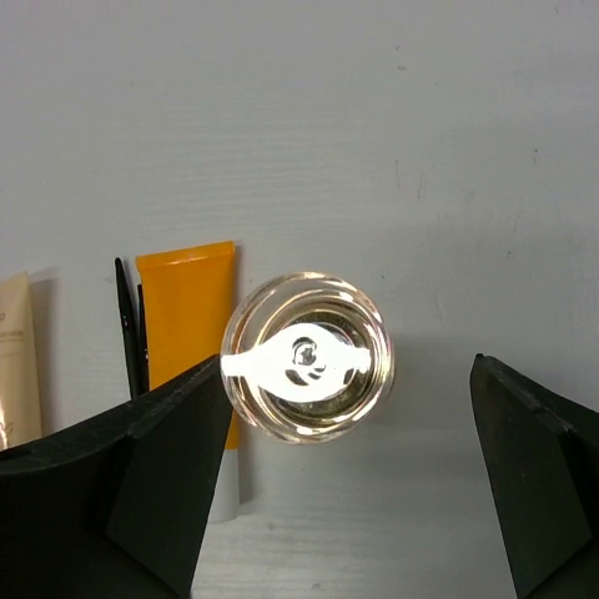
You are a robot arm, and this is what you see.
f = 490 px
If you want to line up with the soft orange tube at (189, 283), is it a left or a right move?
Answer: Left, judging by the image.
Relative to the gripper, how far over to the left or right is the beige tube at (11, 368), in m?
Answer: 0.146 metres left, roughly.
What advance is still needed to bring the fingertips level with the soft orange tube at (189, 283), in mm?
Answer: Estimated 62 millimetres.
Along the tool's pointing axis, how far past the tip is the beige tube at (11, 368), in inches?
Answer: About 1.2 inches along the axis.
